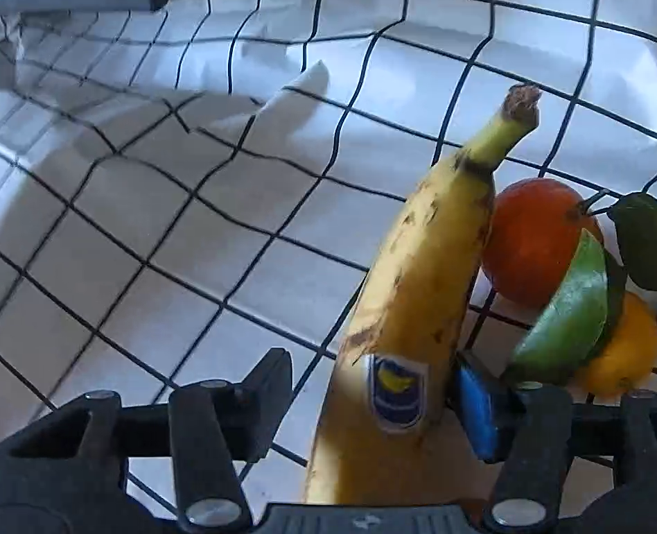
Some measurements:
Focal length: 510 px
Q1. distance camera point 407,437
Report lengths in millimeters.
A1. Approximately 110 mm.

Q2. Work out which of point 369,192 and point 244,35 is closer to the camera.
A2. Point 369,192.

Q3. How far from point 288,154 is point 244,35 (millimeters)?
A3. Approximately 81 mm.

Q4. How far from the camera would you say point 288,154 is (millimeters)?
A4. Approximately 248 mm.

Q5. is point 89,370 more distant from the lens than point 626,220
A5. Yes.

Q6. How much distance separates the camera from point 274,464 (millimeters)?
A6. Approximately 165 mm.

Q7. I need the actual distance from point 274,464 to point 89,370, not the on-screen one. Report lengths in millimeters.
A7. Approximately 92 mm.

